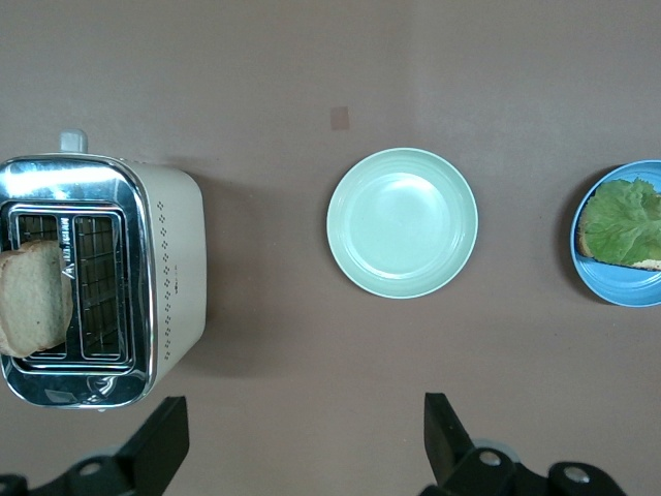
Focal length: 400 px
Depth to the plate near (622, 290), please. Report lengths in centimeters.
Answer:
approximately 54.8 centimeters
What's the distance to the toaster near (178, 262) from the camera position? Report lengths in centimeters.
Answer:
approximately 43.7 centimeters
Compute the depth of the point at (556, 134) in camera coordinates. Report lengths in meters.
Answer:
approximately 0.536 meters
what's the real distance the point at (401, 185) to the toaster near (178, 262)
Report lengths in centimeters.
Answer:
approximately 29.7 centimeters
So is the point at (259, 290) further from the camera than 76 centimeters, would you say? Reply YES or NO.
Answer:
NO
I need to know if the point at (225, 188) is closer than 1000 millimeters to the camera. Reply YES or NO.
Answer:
YES
